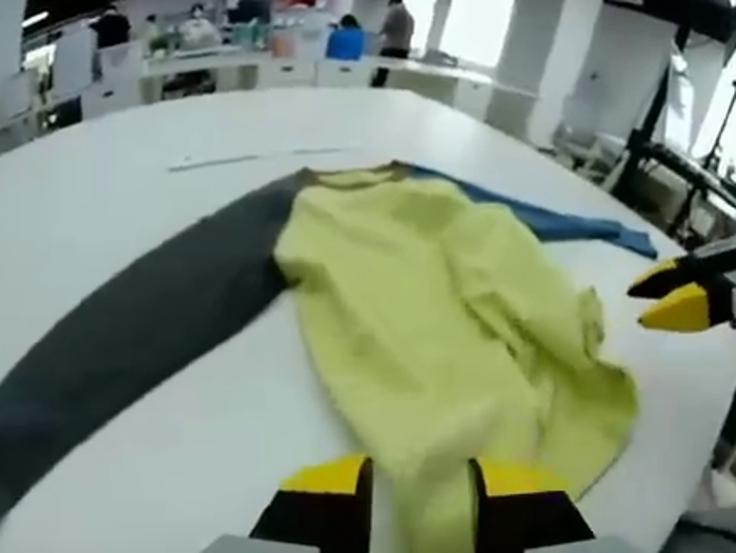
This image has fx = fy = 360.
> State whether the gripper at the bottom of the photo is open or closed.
Open
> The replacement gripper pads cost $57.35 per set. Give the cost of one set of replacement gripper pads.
$57.35
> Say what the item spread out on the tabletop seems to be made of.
It seems to be made of soft fabric.
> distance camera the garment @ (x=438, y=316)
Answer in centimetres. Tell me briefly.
About 23.7 centimetres from the camera.
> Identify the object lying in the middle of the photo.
It is a long-sleeved shirt with a yellow-green body and sleeves in other colours.
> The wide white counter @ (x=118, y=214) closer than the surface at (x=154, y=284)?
no
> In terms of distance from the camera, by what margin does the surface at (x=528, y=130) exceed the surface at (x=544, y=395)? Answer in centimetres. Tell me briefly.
Just about 325.4 centimetres.
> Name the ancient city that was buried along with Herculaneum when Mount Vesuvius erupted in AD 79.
Pompeii
